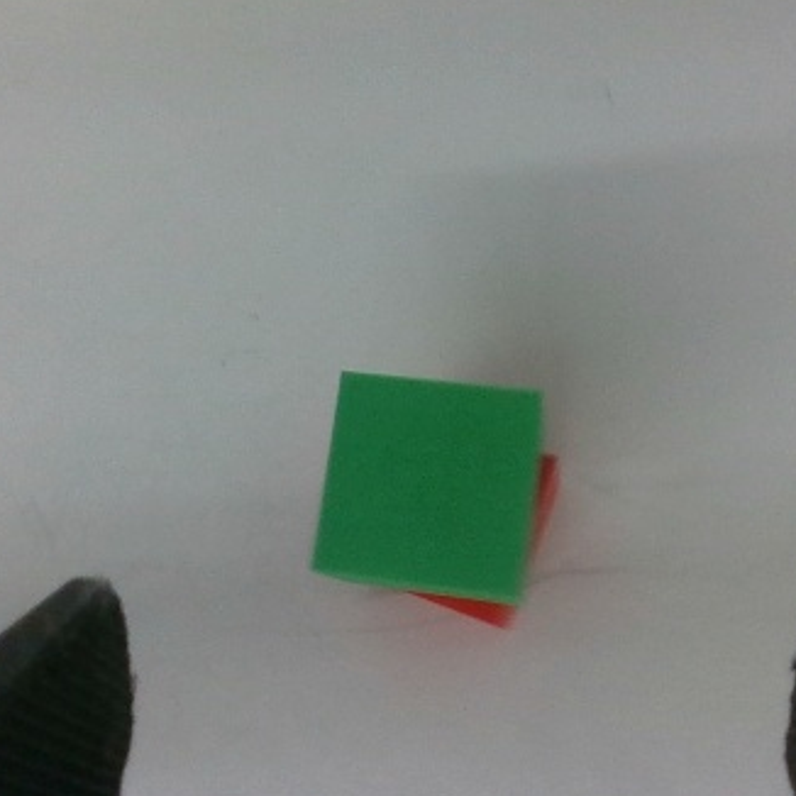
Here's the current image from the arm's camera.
The green cube at column 433, row 457 is roughly 5.0 centimetres across.
